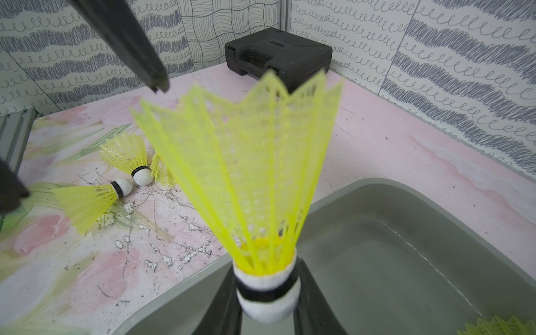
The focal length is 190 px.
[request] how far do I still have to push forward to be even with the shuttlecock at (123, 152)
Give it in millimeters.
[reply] 204 mm
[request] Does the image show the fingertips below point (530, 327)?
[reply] no
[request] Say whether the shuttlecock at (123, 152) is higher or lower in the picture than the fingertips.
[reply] higher
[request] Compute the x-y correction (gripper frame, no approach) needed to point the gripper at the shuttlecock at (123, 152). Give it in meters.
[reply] 0.223 m left; 0.028 m down
